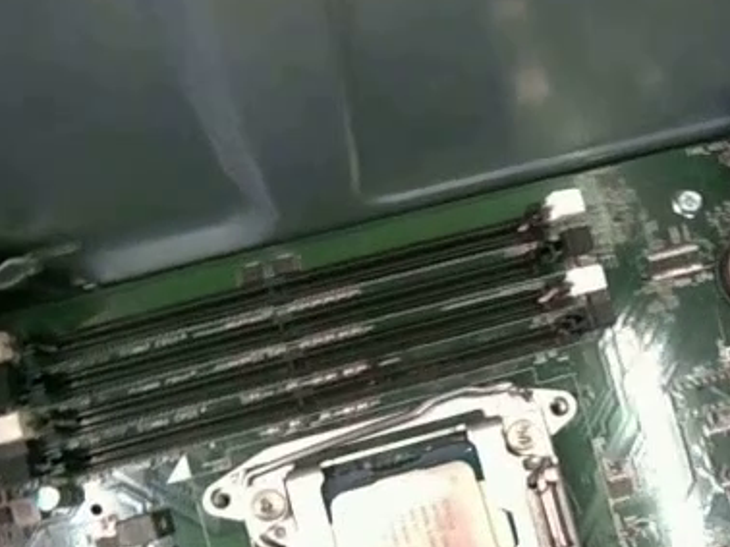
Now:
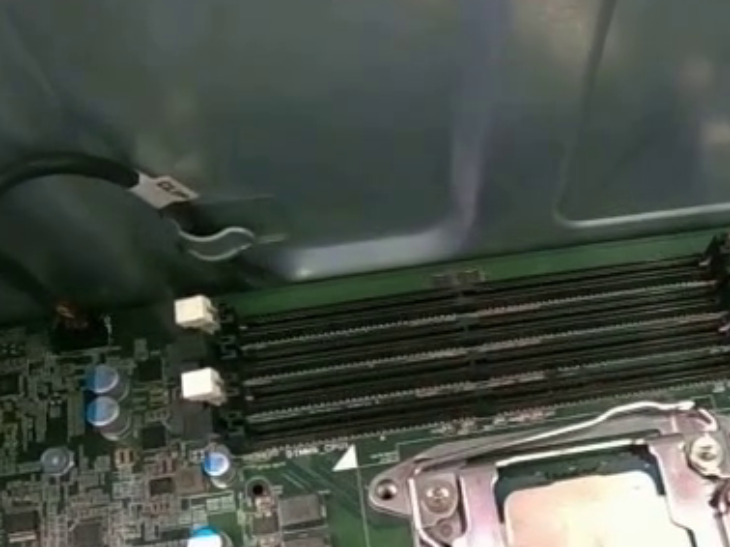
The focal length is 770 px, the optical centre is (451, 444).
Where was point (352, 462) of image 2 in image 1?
[185, 473]
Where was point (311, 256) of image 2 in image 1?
[113, 258]
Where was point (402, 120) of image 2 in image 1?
[156, 157]
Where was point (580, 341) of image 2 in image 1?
[399, 326]
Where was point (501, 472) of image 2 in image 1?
[327, 472]
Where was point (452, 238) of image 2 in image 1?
[256, 225]
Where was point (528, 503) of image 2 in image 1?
[354, 501]
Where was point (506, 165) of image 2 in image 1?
[289, 171]
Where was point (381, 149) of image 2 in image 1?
[144, 180]
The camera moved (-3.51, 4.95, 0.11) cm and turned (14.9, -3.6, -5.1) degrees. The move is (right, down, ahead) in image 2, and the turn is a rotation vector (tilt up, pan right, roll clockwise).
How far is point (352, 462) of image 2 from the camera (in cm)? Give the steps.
Same point in image 1: (185, 473)
Lens distortion: small
With the camera's turn undone = (185, 473) rotated by (-14.9, 3.6, 5.1) degrees = (218, 655)
Disparity in y = 655 - 462 = 193 px
Pixels from centre = 655 - 444 = 211 px
Depth = (focal length * move down - pixels from centre * move ahead) / disparity = (770 * 4.95 - 211 * 0.11) / 193 = (3811.5 - 23.21) / 193 = 3788.29 / 193 = 19.6 cm
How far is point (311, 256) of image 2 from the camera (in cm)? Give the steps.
Same point in image 1: (113, 258)
Lens distortion: small
With the camera's turn undone = (113, 258) rotated by (-14.9, 3.6, 5.1) degrees = (187, 438)
Disparity in y = 438 - 256 = 182 px
Pixels from centre = 438 - 444 = -6 px
Depth = (focal length * move down - pixels from centre * move ahead) / disparity = (770 * 4.95 - (-6) * 0.11) / 182 = (3811.5 - (-0.66)) / 182 = 3812.16 / 182 = 20.9 cm
